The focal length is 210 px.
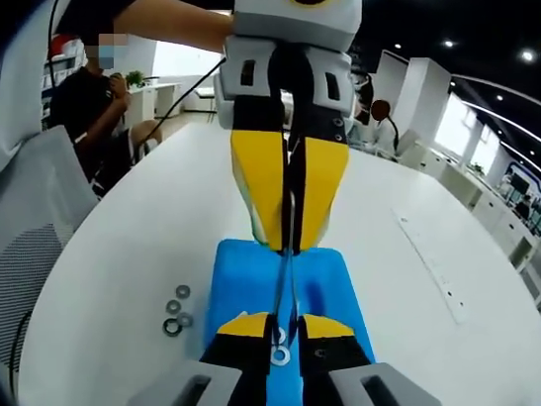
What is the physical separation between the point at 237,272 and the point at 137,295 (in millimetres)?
113

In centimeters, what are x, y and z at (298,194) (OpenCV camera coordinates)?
(1.1, -0.3, 8.4)

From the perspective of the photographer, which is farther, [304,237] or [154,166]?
[154,166]

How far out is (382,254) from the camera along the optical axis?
0.287 meters

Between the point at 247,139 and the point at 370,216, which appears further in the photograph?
the point at 370,216

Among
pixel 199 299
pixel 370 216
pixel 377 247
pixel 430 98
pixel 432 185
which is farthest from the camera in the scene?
pixel 430 98

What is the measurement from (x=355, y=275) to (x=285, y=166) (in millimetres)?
223

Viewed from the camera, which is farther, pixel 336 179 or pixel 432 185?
pixel 432 185

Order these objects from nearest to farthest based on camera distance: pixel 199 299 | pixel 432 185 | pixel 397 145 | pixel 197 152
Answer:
pixel 199 299
pixel 197 152
pixel 432 185
pixel 397 145

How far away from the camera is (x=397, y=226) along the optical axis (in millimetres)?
366

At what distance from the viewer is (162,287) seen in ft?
0.608

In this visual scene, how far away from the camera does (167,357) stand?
0.414 ft

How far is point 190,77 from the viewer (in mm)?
3629

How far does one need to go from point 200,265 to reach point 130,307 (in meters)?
0.095

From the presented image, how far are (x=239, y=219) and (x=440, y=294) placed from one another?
0.341 metres

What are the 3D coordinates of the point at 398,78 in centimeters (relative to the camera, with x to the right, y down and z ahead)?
(263.9, -277.0, 329.9)

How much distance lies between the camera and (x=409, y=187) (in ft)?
1.921

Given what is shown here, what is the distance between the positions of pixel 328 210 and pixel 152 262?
0.214 meters

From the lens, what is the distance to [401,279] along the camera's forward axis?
245 mm

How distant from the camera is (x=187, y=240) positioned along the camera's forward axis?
0.249 meters

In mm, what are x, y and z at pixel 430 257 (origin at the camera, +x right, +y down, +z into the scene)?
(299, 97, 297)

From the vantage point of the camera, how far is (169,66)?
3435 millimetres

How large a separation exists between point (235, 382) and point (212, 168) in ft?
1.355
